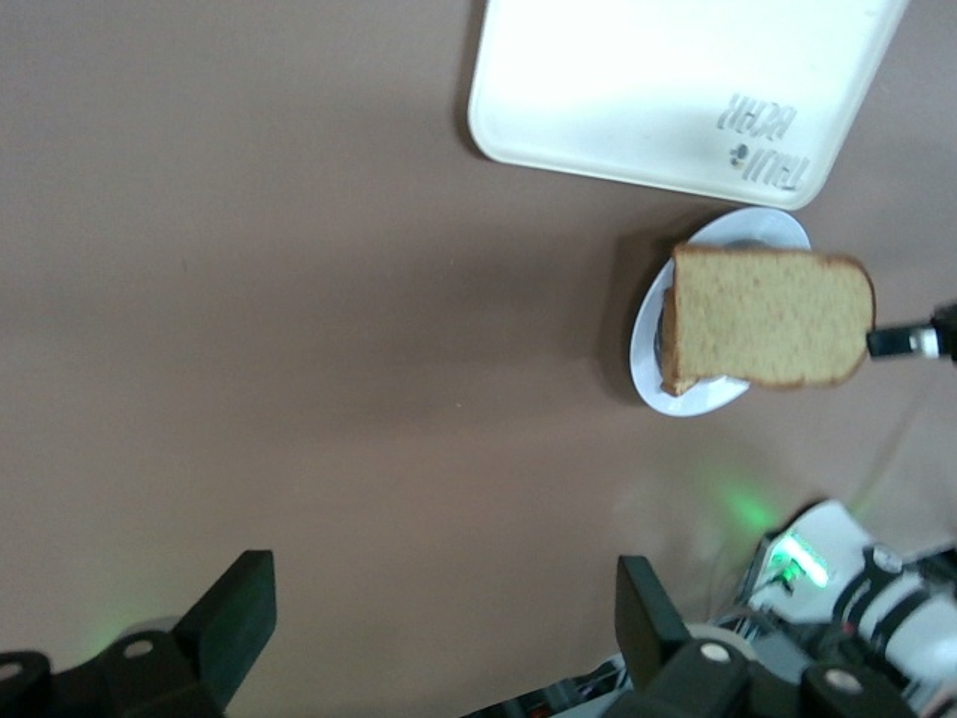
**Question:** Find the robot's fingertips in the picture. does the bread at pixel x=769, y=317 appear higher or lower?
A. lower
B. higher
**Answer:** B. higher

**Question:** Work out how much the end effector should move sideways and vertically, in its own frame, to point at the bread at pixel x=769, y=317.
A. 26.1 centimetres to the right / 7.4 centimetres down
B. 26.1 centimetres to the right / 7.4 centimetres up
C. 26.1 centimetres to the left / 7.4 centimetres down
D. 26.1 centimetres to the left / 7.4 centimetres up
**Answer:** B. 26.1 centimetres to the right / 7.4 centimetres up

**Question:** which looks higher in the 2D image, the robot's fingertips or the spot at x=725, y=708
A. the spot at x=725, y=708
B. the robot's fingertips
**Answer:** B. the robot's fingertips

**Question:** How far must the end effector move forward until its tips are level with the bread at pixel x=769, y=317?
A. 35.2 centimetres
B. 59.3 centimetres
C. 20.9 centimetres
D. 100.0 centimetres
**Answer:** A. 35.2 centimetres

